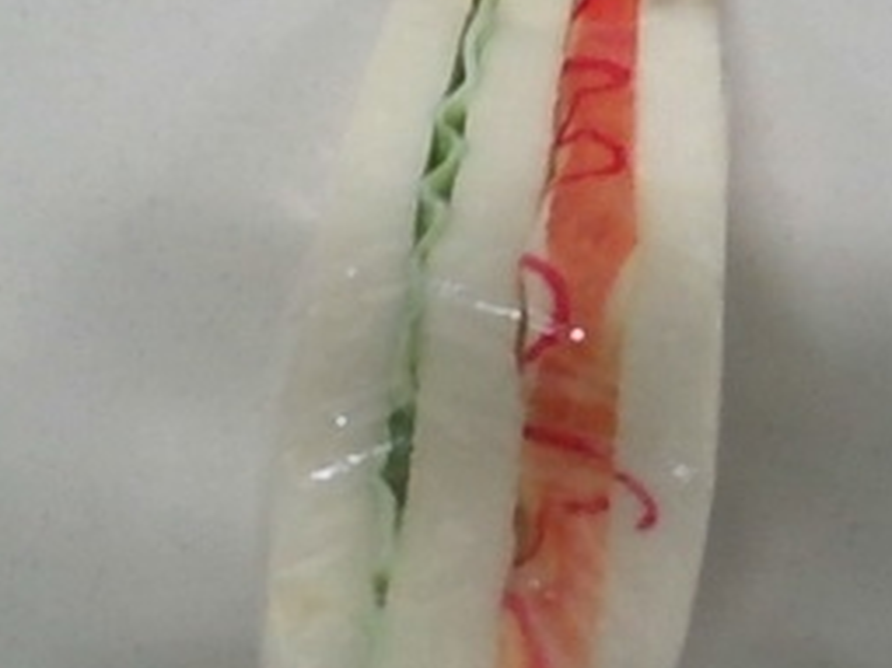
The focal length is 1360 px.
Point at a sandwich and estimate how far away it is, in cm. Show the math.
Location: (501, 501)
Edges: (268, 555), (697, 583)
Apparent size = √((697 - 268)² + (583 - 555)²) = 430 px
Real size ≈ 4.3 cm
Distance from the camera = focal length · real size / apparent size = 1360 · 4.3 / 430 = 13.6 cm
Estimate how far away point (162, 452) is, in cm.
22.4
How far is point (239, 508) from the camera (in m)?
0.226
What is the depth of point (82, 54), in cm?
20.6
